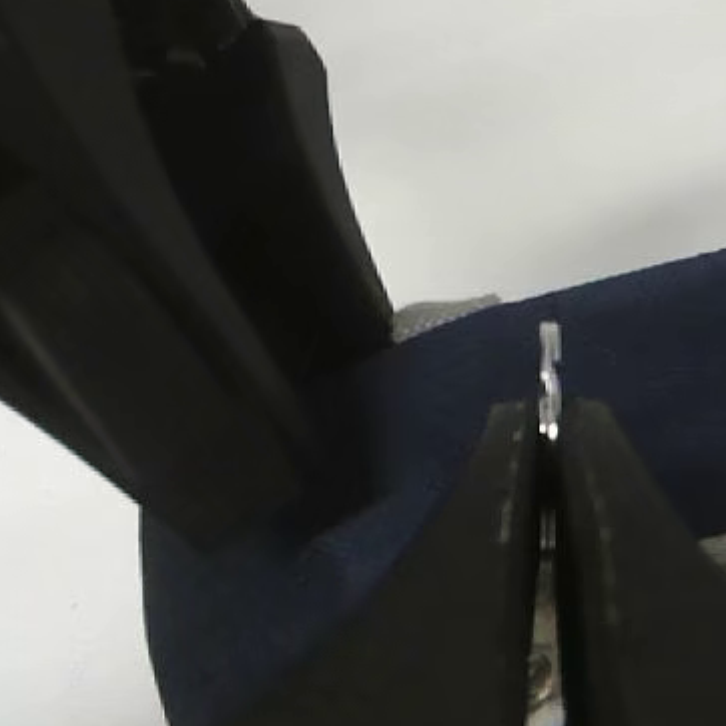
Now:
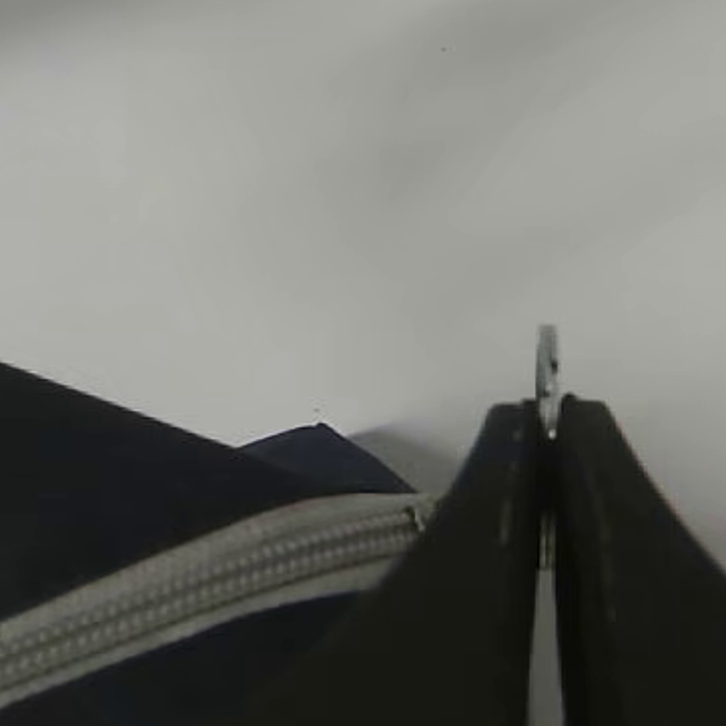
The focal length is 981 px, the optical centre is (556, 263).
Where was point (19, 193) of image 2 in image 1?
[417, 171]
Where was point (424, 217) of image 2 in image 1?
out of view
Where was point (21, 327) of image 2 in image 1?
[447, 274]
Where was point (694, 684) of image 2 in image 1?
on the gripper
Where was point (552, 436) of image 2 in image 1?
on the gripper
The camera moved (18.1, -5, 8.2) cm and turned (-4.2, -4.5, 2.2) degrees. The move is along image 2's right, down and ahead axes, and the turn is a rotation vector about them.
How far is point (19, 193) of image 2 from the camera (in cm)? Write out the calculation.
Same point in image 1: (417, 171)
Lens distortion: small
With the camera's turn undone = (417, 171) rotated by (4.2, 4.5, -2.2) degrees = (489, 103)
Disparity in x = 489 - 19 = 470 px
Pixels from centre = 489 - 556 = -67 px
Depth = (focal length * move right - pixels from centre * move ahead) / disparity = (981 * 18.1 - (-67) * 8.2) / 470 = (17756.1 - (-549.4)) / 470 = 18305.5 / 470 = 38.9 cm
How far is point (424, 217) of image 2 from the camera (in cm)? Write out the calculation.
Same point in image 1: out of view, so can't triangulate
Estimated depth ~ 36.1 cm
